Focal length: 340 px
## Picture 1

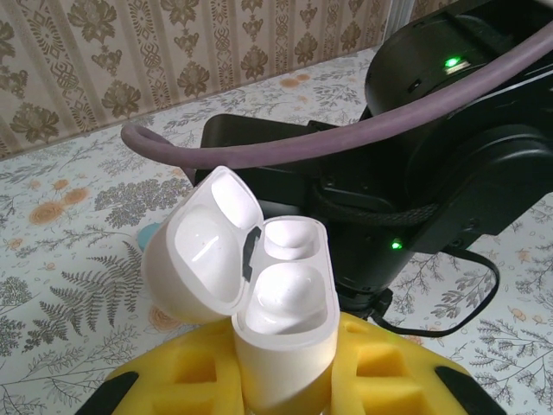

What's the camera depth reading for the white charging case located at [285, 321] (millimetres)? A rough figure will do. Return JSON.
{"answer_mm": 68}
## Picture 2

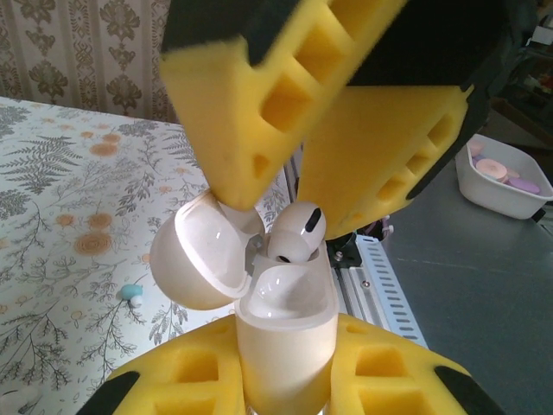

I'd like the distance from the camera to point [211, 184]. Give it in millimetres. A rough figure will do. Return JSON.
{"answer_mm": 82}
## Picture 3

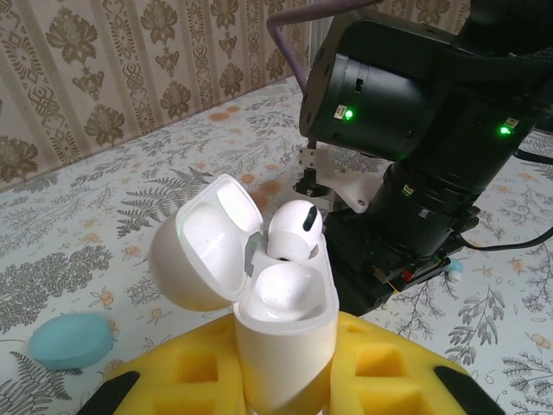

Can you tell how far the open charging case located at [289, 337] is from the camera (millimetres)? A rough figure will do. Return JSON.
{"answer_mm": 59}
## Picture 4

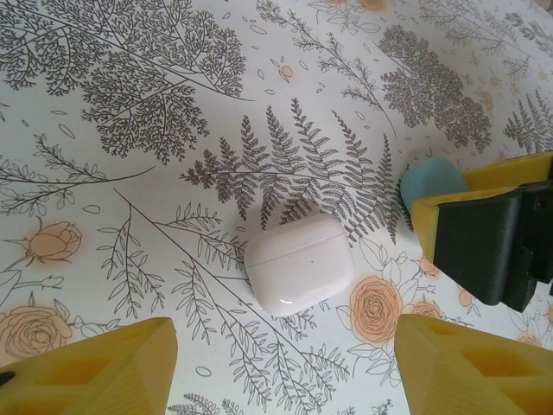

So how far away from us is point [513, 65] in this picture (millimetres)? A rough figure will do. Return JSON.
{"answer_mm": 335}
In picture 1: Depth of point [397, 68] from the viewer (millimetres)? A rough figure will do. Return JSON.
{"answer_mm": 137}
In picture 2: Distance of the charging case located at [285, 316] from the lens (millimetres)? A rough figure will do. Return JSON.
{"answer_mm": 68}
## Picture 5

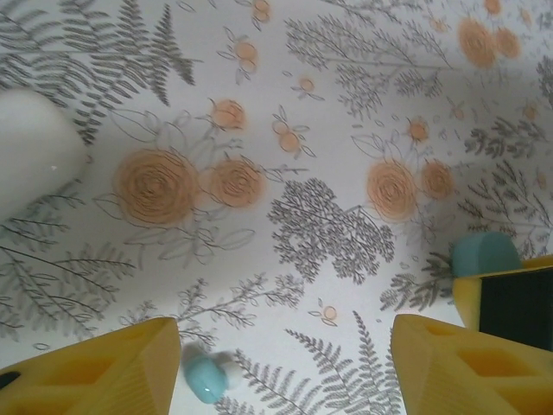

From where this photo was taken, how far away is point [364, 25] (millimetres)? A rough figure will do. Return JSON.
{"answer_mm": 243}
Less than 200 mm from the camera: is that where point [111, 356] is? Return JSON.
{"answer": true}
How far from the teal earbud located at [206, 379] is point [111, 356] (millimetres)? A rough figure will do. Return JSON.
{"answer_mm": 93}
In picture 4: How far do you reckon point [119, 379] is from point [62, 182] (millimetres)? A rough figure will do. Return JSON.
{"answer_mm": 120}
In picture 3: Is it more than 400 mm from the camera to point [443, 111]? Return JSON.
{"answer": false}
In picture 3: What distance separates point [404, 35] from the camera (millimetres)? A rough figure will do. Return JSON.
{"answer_mm": 156}
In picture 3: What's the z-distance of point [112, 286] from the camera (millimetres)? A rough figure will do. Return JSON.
{"answer_mm": 339}
